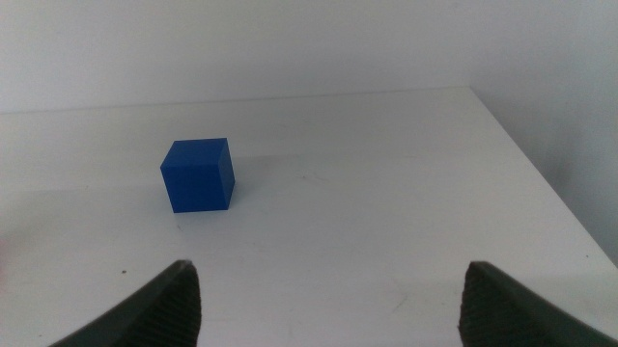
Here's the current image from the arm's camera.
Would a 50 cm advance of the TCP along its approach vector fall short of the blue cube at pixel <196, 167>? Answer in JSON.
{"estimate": false}
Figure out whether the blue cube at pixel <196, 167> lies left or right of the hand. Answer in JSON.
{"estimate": "left"}
